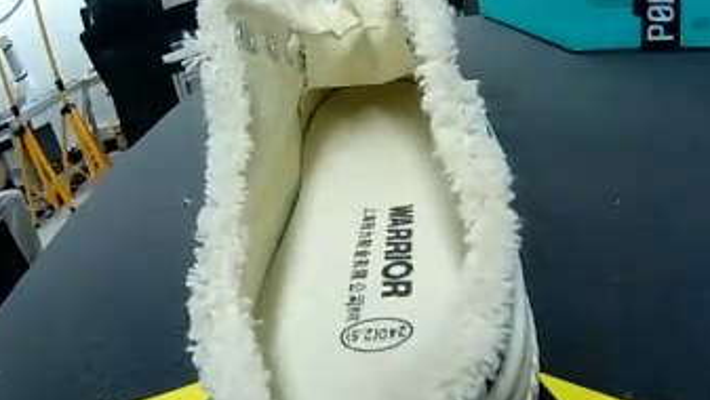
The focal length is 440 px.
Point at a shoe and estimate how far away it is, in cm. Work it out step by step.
Location: (365, 337)
Endpoints: (197, 249), (511, 198)
Size in the image = sqrt((511 - 197)^2 + (249 - 198)^2) = 318 px
Real size: about 6.6 cm
Depth = focal length * real size / size in the image = 440 * 6.6 / 318 = 9.1 cm
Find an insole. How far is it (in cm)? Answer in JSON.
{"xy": [365, 264], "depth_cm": 10.8}
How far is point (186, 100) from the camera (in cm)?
50.8
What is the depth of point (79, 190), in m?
2.74
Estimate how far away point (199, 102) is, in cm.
47.7
